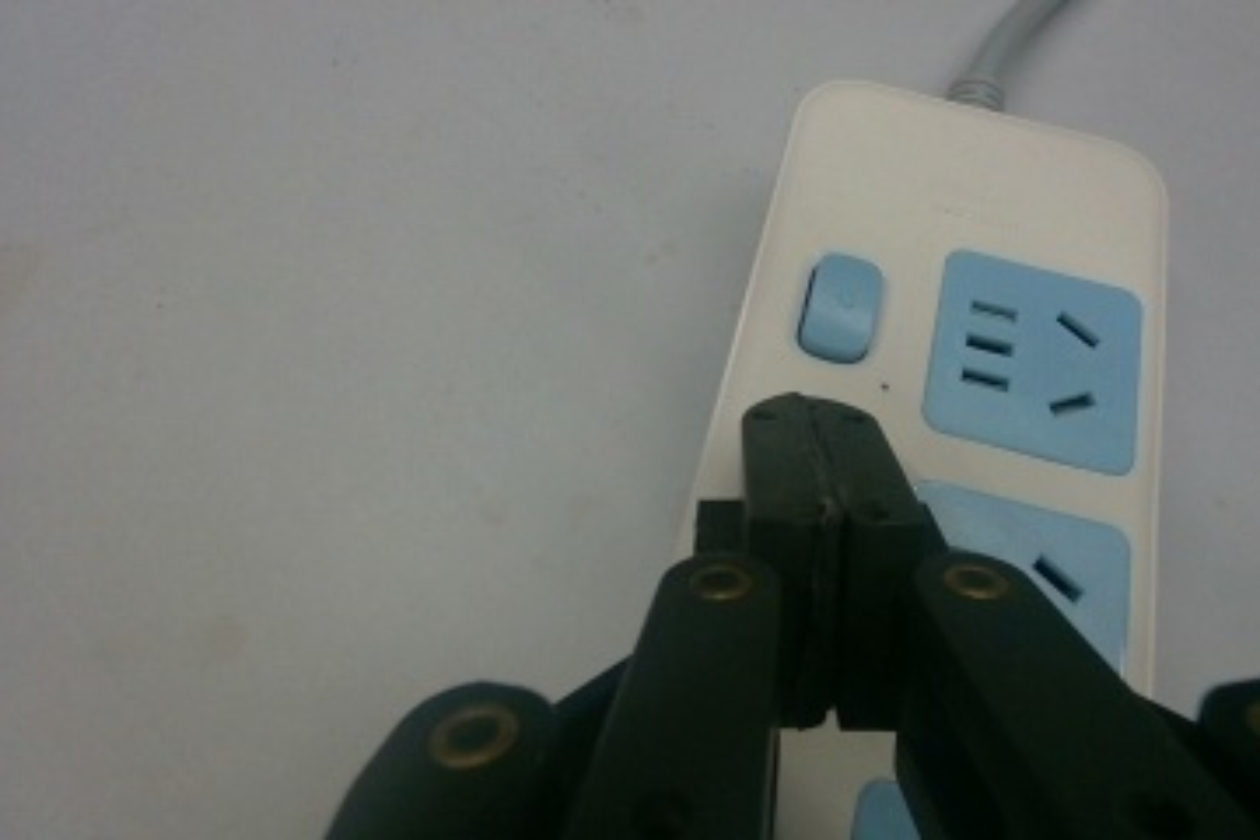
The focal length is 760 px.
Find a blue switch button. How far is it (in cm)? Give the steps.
Position in the image: (841, 306)
Opposite edges: (807, 300), (875, 317)
Apparent size = sqrt((875 - 807)**2 + (317 - 300)**2) = 70 px
True size ~ 1.1 cm
Depth = focal length * true size / apparent size = 760 * 1.1 / 70 = 11.9 cm
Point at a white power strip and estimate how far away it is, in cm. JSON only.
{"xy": [1044, 173], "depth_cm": 13.7}
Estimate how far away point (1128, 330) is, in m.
0.126
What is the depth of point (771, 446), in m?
0.087
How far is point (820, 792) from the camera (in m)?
0.095
